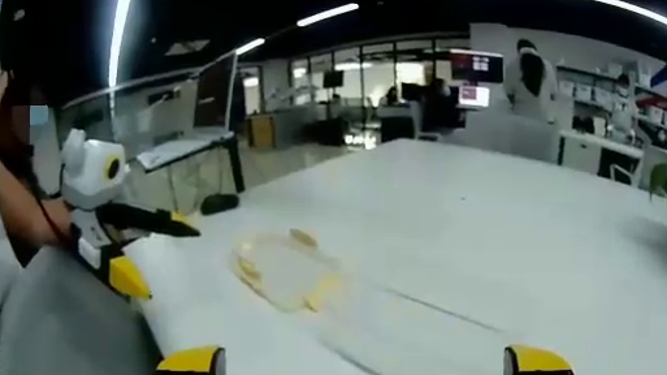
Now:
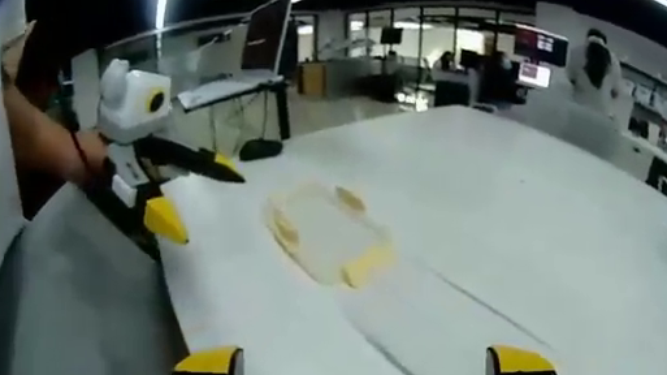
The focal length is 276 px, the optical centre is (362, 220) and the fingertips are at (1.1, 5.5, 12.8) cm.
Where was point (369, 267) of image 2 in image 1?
[327, 293]
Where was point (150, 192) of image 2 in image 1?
[113, 252]
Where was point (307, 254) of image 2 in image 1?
[270, 289]
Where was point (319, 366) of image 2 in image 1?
out of view
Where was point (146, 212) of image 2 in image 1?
[110, 272]
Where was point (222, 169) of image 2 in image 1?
[180, 227]
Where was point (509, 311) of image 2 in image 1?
[471, 314]
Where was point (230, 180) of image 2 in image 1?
[189, 235]
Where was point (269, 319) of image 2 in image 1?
[244, 347]
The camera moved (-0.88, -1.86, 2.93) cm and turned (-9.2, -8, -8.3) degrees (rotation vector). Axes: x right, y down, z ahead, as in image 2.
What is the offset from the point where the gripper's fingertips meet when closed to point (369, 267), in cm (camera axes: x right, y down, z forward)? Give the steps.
Match in image 1: (327, 293)
Lens distortion: too large to triangulate
Depth ≈ 29.8 cm
Right of the camera = (x - centre x) × depth / focal length = (369 - 362) × 29.8 / 276 = 0.8 cm
Down from the camera = (y - centre y) × depth / focal length = (267 - 220) × 29.8 / 276 = 5.1 cm
Offset = (right, down, depth) - fingertips = (0.8, 5.1, 29.8) - (1.1, 5.5, 12.8) = (-0.3, -0.4, 17.0) cm
Between the fingers? no
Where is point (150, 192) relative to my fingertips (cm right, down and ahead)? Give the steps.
Match in image 1: (113, 252)
Lens distortion: too large to triangulate
Depth ≈ 19.3 cm
Right of the camera ≈ -19.0 cm
Down from the camera ≈ -2.5 cm
Offset = (right, down, depth) - fingertips = (-19.0, -2.5, 19.3) - (1.1, 5.5, 12.8) = (-20.1, -8.0, 6.5) cm
Between the fingers? no
